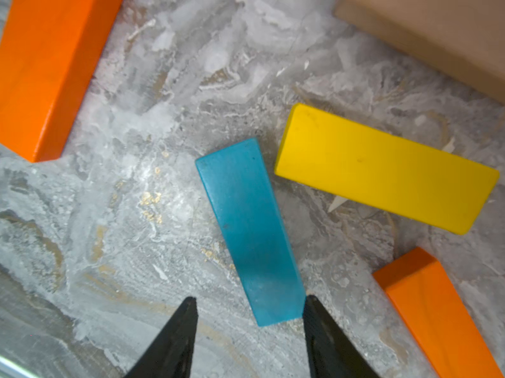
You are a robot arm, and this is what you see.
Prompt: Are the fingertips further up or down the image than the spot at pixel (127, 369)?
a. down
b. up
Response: b

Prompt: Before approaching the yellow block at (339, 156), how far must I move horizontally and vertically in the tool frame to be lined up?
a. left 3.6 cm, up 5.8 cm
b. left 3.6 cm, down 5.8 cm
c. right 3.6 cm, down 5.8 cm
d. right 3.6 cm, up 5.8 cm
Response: d

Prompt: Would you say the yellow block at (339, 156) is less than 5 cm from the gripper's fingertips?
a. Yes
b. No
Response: b

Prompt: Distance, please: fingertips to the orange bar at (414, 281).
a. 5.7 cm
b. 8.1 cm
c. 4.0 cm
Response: b

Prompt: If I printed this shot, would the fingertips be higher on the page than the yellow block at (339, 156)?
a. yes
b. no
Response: b

